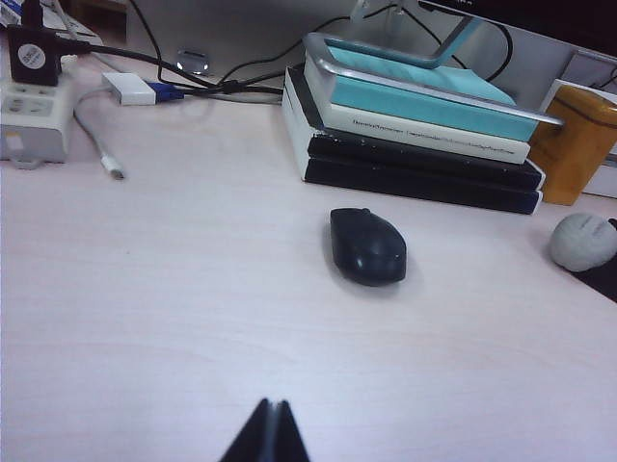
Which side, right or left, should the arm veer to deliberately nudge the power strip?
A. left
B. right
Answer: A
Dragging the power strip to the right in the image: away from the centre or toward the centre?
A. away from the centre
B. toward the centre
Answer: B
